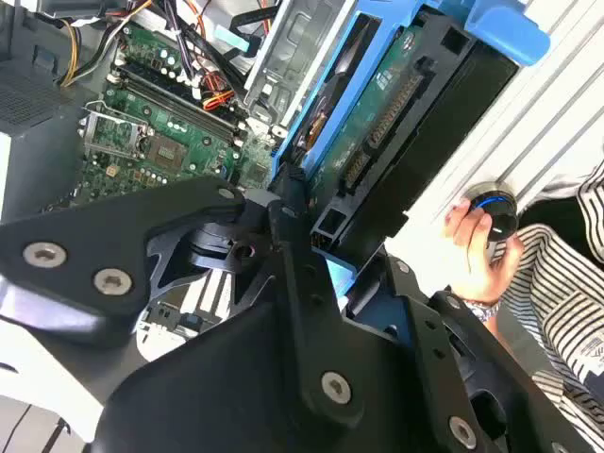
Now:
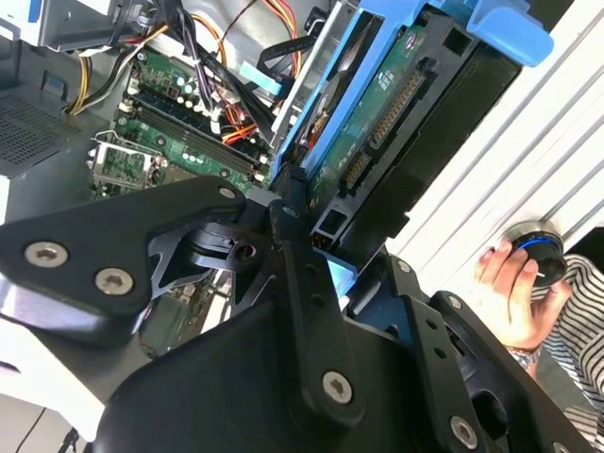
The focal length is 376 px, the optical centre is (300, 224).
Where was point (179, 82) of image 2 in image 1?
[163, 54]
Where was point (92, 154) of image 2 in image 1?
[82, 123]
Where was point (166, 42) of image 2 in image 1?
[150, 18]
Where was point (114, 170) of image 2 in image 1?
[104, 140]
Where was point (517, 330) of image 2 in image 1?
[476, 283]
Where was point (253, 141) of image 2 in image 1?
[232, 109]
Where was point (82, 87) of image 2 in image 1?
[72, 60]
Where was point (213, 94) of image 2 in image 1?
[194, 63]
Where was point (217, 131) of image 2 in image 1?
[198, 97]
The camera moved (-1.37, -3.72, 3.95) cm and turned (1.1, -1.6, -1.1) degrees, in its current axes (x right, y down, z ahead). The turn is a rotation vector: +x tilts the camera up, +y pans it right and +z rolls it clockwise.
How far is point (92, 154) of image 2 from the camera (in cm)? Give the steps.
Match in image 1: (82, 123)
Lens distortion: small
Without the rotation = (82, 123) rotated by (-1.1, 1.6, 1.1) degrees = (99, 128)
Shift in y = 128 − 154 = -26 px
Pixels from centre = 128 − 224 = -96 px
Depth = (focal length × move down − pixels from centre × move ahead) ÷ shift = (376 × (-3.72) − (-96) × 3.95) ÷ (-26) = (-1398.72 − (-379.2)) ÷ (-26) = -1019.52 ÷ (-26) = 39.2 cm
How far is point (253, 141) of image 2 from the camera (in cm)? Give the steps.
Match in image 1: (232, 109)
Lens distortion: small
Without the rotation = (232, 109) rotated by (-1.1, 1.6, 1.1) degrees = (245, 116)
Shift in y = 116 − 141 = -25 px
Pixels from centre = 116 − 224 = -108 px
Depth = (focal length × move down − pixels from centre × move ahead) ÷ shift = (376 × (-3.72) − (-108) × 3.95) ÷ (-25) = (-1398.72 − (-426.6)) ÷ (-25) = -972.12 ÷ (-25) = 38.9 cm
